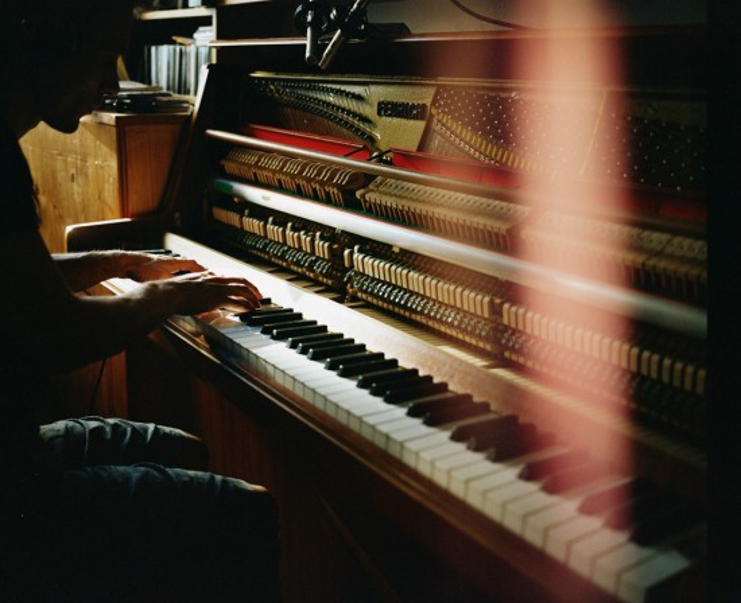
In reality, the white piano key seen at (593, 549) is 1.9 cm wide.
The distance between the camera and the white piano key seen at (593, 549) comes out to 100.5 cm.
